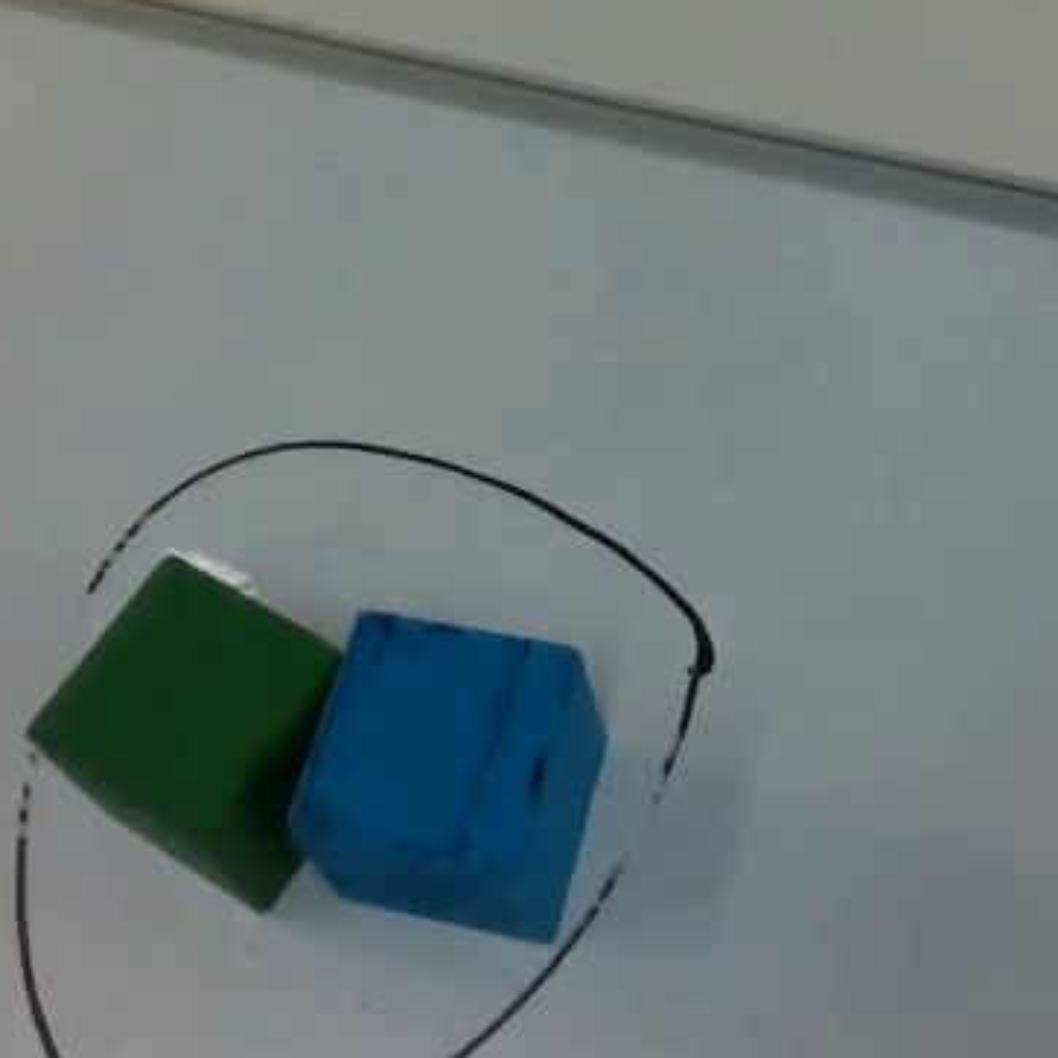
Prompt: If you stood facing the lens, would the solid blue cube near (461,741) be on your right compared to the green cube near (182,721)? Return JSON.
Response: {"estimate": "no"}

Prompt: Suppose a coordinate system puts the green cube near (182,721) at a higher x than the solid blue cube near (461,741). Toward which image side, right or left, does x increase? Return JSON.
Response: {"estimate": "left"}

